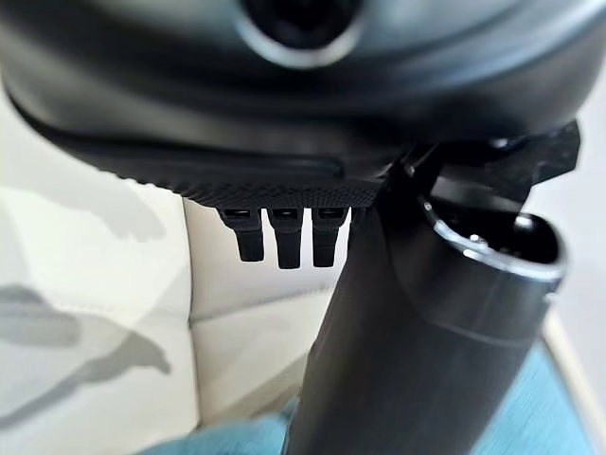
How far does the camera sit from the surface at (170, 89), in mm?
51 millimeters

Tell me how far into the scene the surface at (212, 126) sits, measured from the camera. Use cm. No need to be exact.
6 centimeters

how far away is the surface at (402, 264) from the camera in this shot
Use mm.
70 millimeters

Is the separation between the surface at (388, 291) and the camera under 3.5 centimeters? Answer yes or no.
no

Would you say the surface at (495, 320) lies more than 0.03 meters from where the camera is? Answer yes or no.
yes

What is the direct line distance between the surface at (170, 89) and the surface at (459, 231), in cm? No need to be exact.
7 centimeters

